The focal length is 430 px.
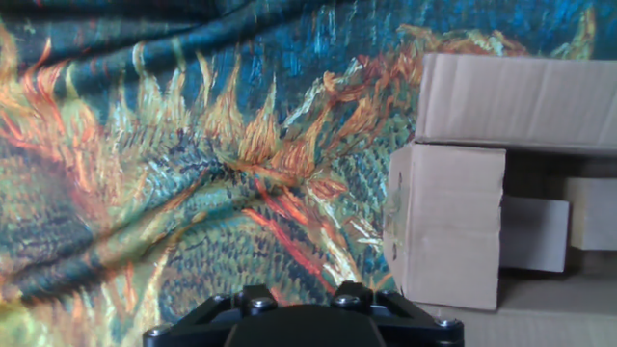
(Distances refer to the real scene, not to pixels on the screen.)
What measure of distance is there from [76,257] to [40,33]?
0.23m

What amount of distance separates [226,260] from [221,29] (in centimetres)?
22.3

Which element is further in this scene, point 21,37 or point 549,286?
point 21,37

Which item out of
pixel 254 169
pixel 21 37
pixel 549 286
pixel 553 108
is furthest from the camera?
pixel 21 37

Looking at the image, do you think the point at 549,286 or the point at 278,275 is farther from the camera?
the point at 278,275

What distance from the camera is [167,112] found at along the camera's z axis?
43.8cm

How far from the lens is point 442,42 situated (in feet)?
1.38

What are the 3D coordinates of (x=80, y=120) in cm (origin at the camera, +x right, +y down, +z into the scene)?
(-23.6, -5.0, 44.7)

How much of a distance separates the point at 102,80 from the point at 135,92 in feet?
0.10

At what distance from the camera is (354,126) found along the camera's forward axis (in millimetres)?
422

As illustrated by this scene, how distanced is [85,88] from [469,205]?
0.38 m

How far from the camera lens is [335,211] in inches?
16.97

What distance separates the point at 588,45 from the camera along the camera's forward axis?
0.41 metres

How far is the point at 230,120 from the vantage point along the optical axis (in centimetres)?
43.5

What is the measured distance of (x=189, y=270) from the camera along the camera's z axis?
44.0 centimetres

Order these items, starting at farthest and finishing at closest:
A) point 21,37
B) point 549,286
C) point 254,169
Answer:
1. point 21,37
2. point 254,169
3. point 549,286

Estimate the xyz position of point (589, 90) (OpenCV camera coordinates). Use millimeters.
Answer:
(166, -48, 261)

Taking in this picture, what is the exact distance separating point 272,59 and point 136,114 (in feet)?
0.49

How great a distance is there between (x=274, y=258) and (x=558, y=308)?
9.73 inches

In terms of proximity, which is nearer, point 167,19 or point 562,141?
point 562,141

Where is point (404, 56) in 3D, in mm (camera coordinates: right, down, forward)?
(90, -110, 422)

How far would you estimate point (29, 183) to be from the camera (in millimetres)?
450

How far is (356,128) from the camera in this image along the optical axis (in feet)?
1.39
